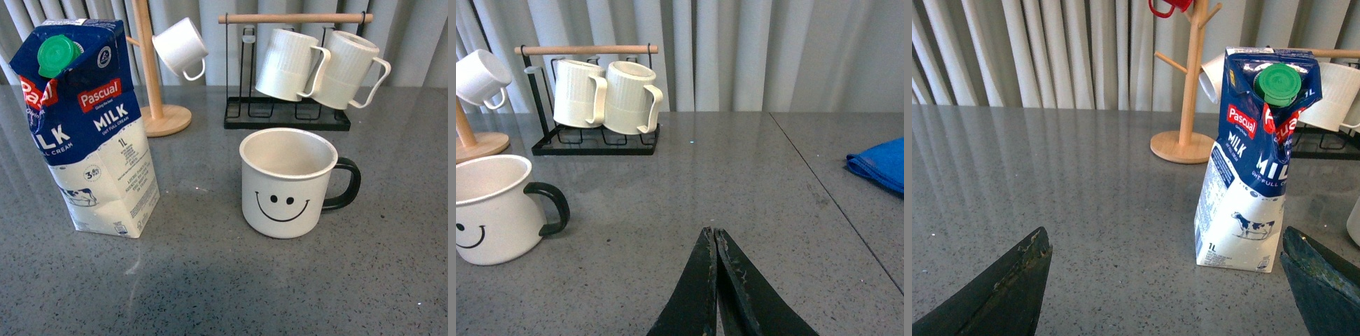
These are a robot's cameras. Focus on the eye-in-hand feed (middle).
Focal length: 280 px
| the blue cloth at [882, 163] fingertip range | 16.3 in |
